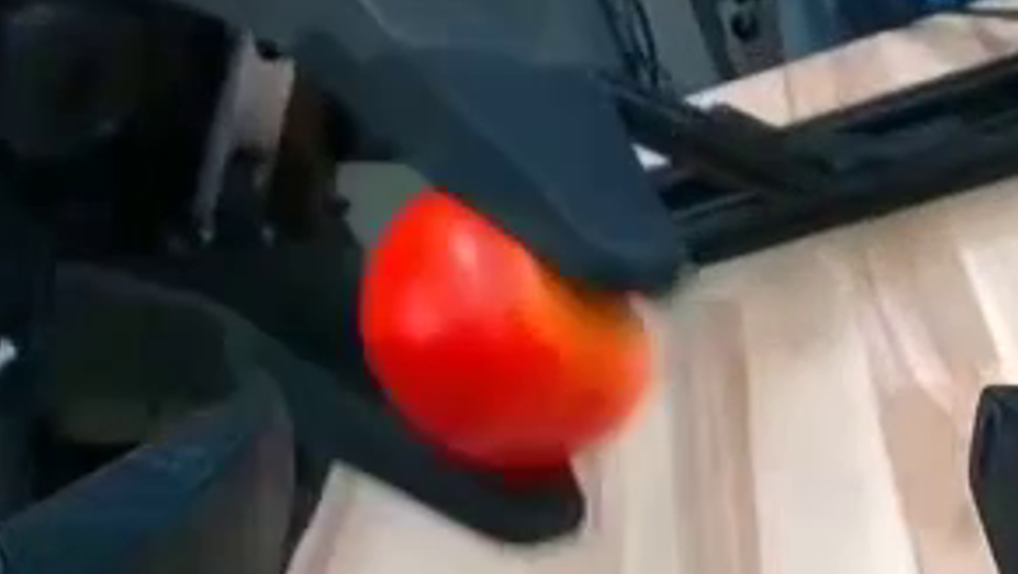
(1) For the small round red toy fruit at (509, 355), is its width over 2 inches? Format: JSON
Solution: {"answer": false}
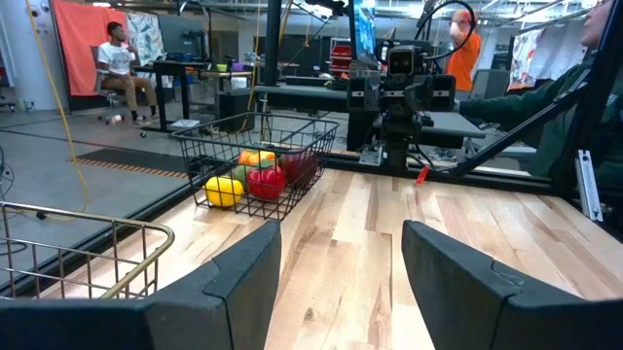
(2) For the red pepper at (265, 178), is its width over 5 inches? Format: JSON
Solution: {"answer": false}
